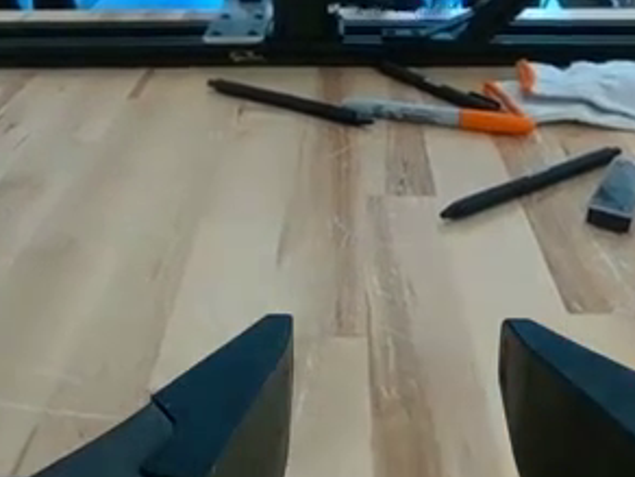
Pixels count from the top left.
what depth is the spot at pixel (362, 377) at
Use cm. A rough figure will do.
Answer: 28 centimetres
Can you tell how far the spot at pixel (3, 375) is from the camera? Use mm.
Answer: 287 millimetres
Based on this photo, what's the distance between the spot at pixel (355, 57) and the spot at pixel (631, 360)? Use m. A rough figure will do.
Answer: 0.38 metres
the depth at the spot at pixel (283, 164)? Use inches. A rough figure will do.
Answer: 17 inches
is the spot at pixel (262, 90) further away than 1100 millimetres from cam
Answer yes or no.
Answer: no
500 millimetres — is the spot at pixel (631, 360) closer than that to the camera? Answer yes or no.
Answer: yes
